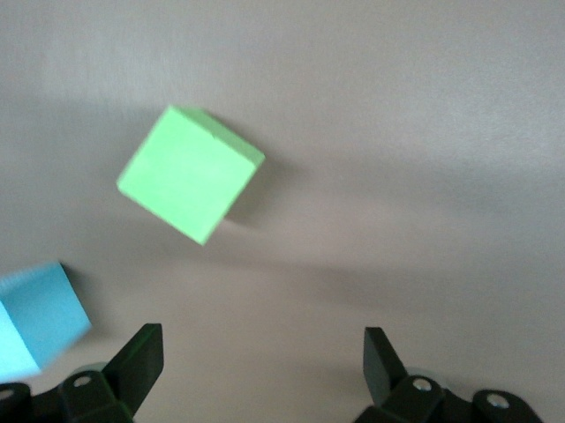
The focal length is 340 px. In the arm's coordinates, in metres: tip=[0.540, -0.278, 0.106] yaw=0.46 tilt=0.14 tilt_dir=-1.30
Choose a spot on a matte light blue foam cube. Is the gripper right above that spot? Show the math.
Matte light blue foam cube: pixel (44, 319)
Spot straight below the gripper: (276, 260)
Offset right in the picture ≈ -0.171 m
Offset up in the picture ≈ -0.031 m
Picture right, in the arm's axes = (cos(yaw), sin(yaw)) = (cos(0.46), sin(0.46)) = (0.896, 0.444)
Picture up, in the arm's axes = (-sin(yaw), cos(yaw)) = (-0.444, 0.896)
Move = offset right × picture right + offset up × picture up = -0.171 × (0.896, 0.444) + (-0.031) × (-0.444, 0.896) = (-0.139, -0.104) m
Goal = tip + move = (0.540, -0.278) + (-0.139, -0.104) = (0.401, -0.382) m
Length of the move = √((-0.139)² + (-0.104)²) = 0.174 m
Lined up (within 0.02 m)? 0.174 ≥ 0.02, so no
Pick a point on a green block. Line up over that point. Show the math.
Green block: pixel (191, 167)
Spot straight below the gripper: (276, 260)
Offset right in the picture ≈ -0.043 m
Offset up in the picture ≈ 0.080 m
Picture right, in the arm's axes = (cos(yaw), sin(yaw)) = (cos(0.46), sin(0.46)) = (0.896, 0.444)
Picture up, in the arm's axes = (-sin(yaw), cos(yaw)) = (-0.444, 0.896)
Move = offset right × picture right + offset up × picture up = -0.043 × (0.896, 0.444) + 0.080 × (-0.444, 0.896) = (-0.074, 0.053) m
Goal = tip + move = (0.540, -0.278) + (-0.074, 0.053) = (0.466, -0.225) m
Length of the move = √((-0.074)² + 0.053²) = 0.091 m
Already lined up (within 0.02 m)? 0.091 ≥ 0.02, so no
